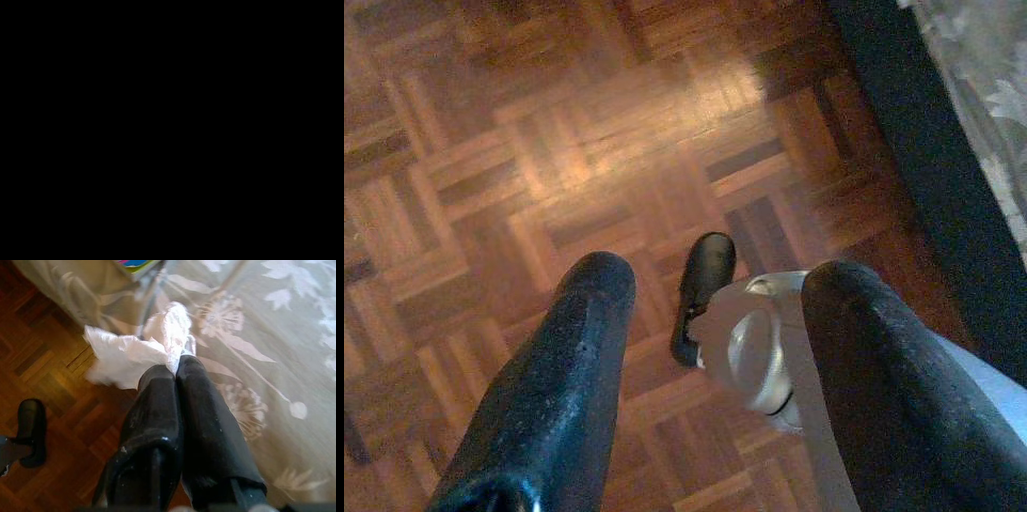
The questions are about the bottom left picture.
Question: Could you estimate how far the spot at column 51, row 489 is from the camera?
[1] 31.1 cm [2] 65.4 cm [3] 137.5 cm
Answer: [2] 65.4 cm

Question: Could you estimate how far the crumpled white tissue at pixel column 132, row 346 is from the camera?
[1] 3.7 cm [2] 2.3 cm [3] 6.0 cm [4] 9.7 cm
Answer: [4] 9.7 cm

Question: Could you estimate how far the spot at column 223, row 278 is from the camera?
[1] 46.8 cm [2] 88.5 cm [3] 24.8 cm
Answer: [3] 24.8 cm

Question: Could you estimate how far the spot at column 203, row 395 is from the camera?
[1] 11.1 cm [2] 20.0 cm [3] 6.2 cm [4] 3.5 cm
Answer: [3] 6.2 cm

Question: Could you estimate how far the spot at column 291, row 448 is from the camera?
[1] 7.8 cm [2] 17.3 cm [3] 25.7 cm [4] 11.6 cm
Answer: [3] 25.7 cm

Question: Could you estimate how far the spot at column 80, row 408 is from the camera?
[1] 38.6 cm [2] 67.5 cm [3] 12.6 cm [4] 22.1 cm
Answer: [2] 67.5 cm

